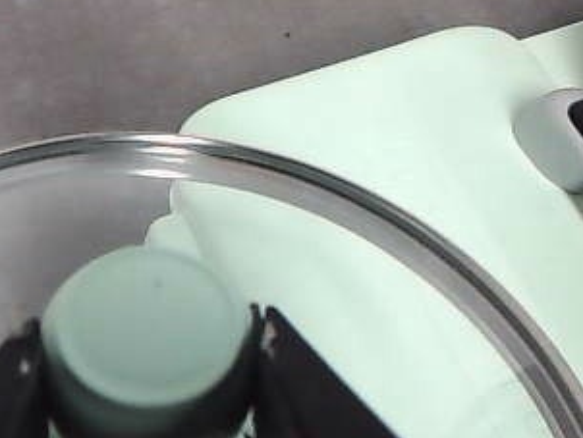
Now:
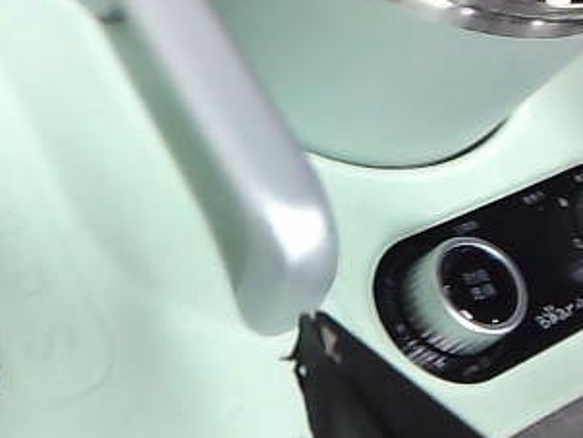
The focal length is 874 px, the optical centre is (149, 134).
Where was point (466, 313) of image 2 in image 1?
out of view
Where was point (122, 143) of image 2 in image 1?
out of view
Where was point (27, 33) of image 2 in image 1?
[509, 207]
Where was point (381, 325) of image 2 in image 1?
out of view
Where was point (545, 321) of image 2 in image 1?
out of view
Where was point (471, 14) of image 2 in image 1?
out of view
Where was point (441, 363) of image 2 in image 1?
out of view
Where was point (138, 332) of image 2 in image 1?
out of view
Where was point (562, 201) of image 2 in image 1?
out of view
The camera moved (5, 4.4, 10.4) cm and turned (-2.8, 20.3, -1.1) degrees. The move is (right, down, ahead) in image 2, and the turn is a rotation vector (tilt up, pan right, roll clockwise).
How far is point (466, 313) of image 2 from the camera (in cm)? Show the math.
In image 1: out of view, so can't triangulate
Depth by eye ~ 27.1 cm
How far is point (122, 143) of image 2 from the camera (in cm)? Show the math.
In image 1: out of view, so can't triangulate
Depth by eye ~ 25.8 cm
